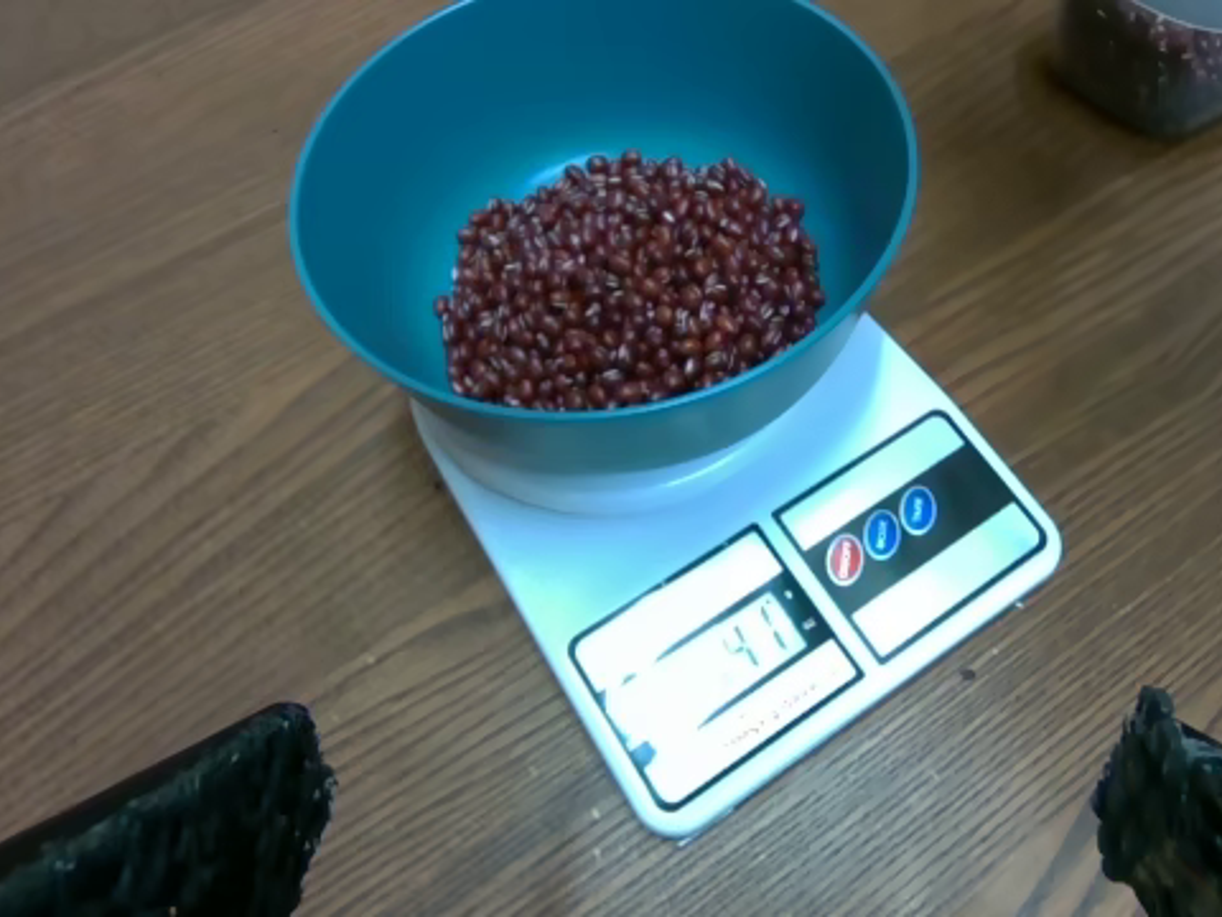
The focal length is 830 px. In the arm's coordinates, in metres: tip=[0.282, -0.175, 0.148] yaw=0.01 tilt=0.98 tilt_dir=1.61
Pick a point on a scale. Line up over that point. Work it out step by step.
Scale: pixel (780, 612)
Going straight down, the gripper lands at: (749, 863)
Gap right in the picture ≈ 0.010 m
Gap up in the picture ≈ 0.066 m
Picture right, in the arm's axes = (cos(yaw), sin(yaw)) = (cos(0.01), sin(0.01)) = (1.000, 0.010)
Picture up, in the arm's axes = (-sin(yaw), cos(yaw)) = (-0.010, 1.000)
Move = gap right × picture right + gap up × picture up = 0.010 × (1.000, 0.010) + 0.066 × (-0.010, 1.000) = (0.009, 0.066) m
Goal = tip + move = (0.282, -0.175) + (0.009, 0.066) = (0.291, -0.109) m
Distance to move = √(0.009² + 0.066²) = 0.067 m
Already lined up (within 0.02 m)? 0.067 ≥ 0.02, so no
